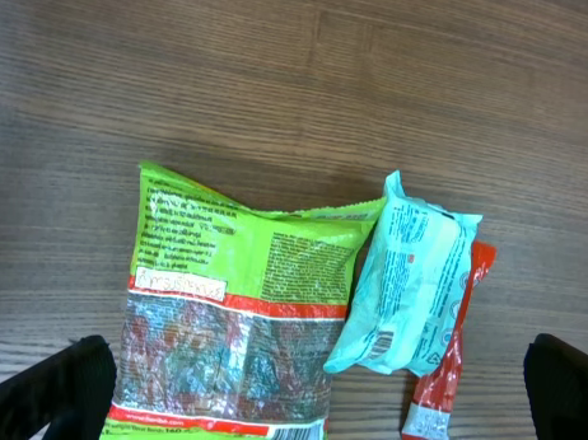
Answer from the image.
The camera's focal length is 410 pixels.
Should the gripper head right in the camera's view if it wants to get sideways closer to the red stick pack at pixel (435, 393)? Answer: Yes.
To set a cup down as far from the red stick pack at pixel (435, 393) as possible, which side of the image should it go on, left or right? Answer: Left.
